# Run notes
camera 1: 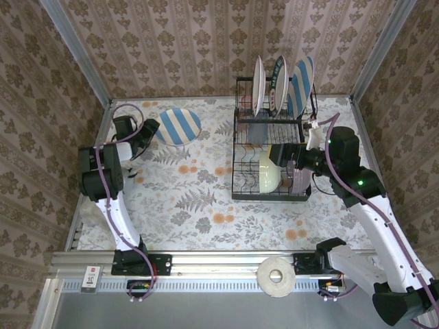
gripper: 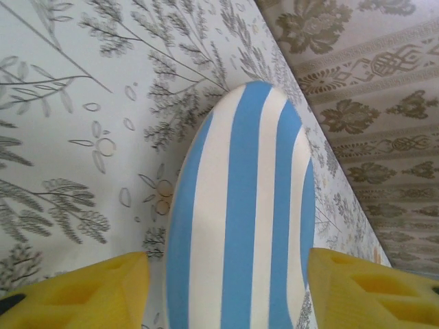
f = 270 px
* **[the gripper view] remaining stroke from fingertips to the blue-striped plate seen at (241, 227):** 60 mm
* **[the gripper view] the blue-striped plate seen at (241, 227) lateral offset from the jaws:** Right 10 mm
